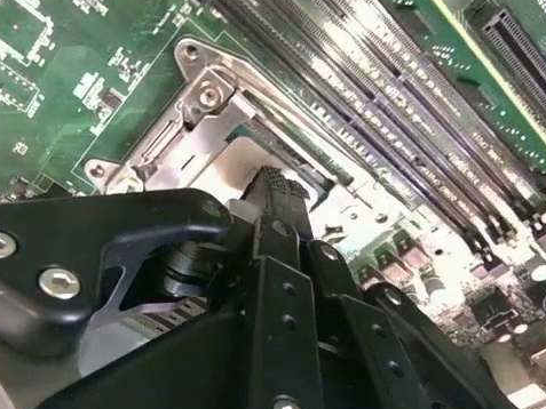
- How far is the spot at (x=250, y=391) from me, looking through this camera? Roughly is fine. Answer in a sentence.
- The camera is 6 cm from the spot at (x=250, y=391).
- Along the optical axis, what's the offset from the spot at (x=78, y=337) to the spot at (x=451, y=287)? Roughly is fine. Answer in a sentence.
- The gap is 13 cm.
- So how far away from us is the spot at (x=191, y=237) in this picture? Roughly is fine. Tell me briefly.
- Somewhere near 10 cm.
